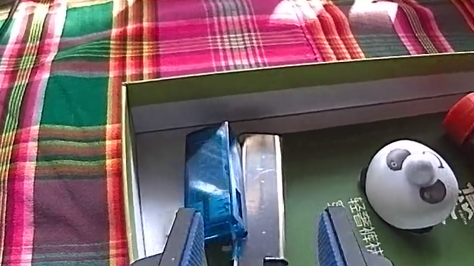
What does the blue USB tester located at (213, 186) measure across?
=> 2.3 centimetres
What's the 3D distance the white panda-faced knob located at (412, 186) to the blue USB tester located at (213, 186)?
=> 8.9 centimetres
